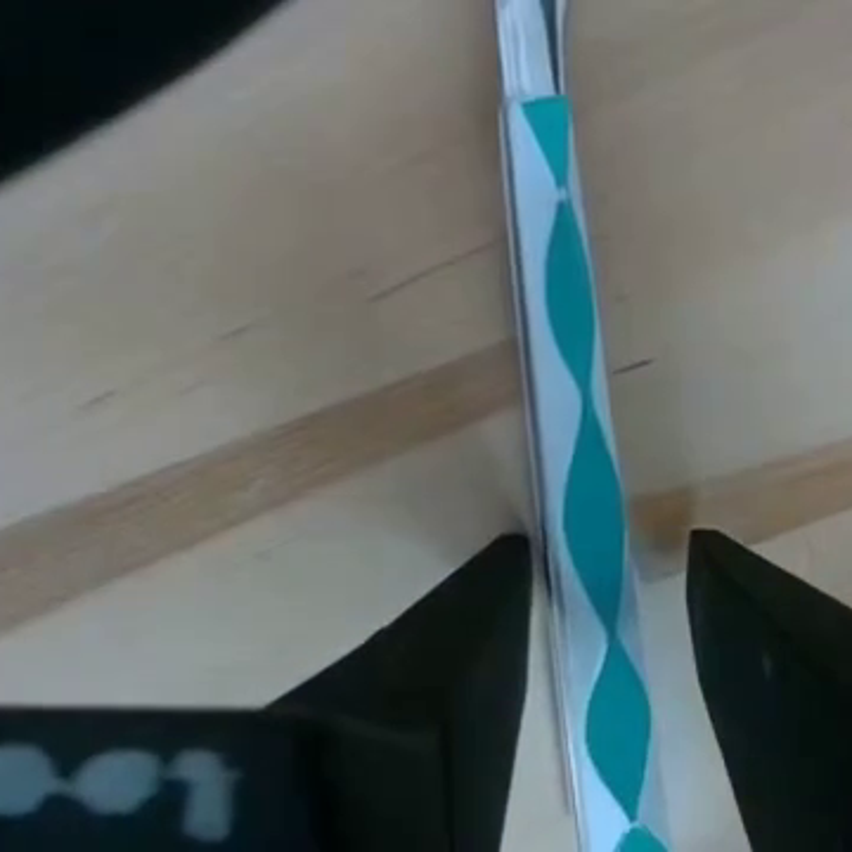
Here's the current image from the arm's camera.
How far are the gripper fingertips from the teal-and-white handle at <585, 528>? 17 mm
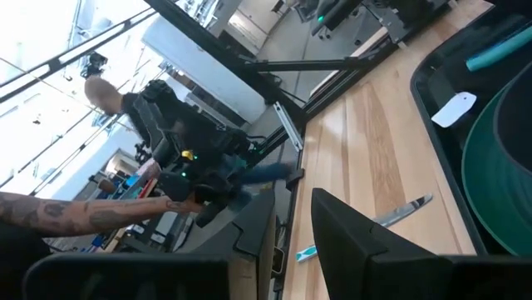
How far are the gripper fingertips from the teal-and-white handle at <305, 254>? 363 mm
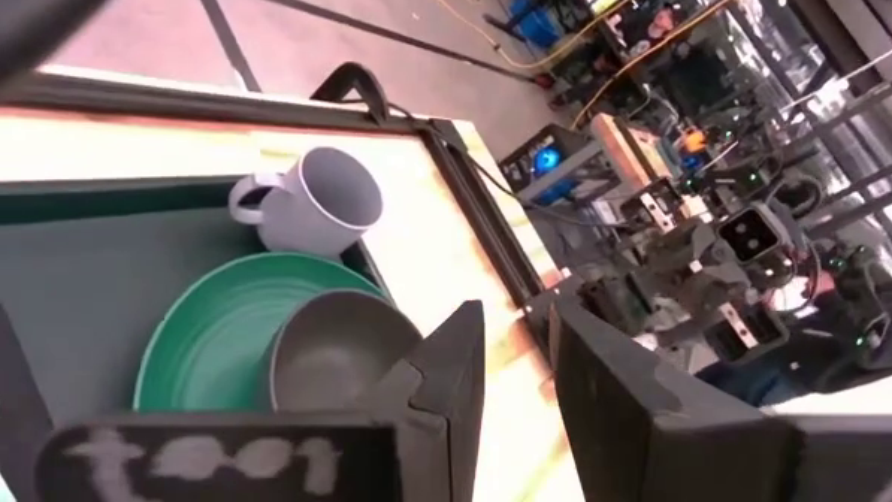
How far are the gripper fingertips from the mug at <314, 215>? 331 mm
